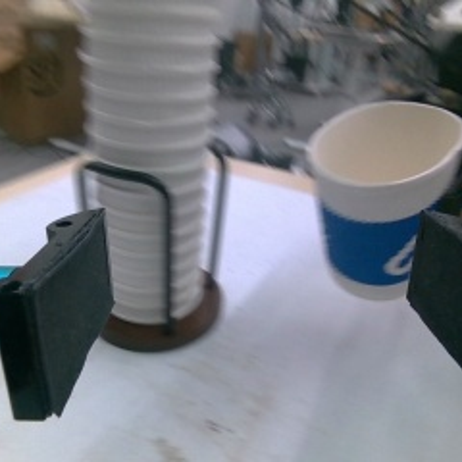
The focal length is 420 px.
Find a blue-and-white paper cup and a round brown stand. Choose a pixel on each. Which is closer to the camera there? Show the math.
Blue-and-white paper cup: pixel (385, 149), depth ≈ 22.6 cm
Round brown stand: pixel (137, 337), depth ≈ 28.8 cm
Depths: 22.6 < 28.8
Closer to the camera: blue-and-white paper cup
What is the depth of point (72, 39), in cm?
236.6
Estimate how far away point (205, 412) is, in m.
0.252
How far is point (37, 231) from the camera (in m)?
0.421
